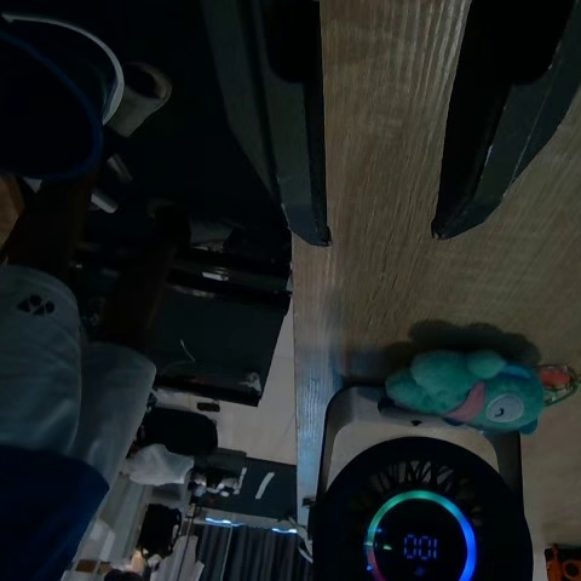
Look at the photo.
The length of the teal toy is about 0.087m.
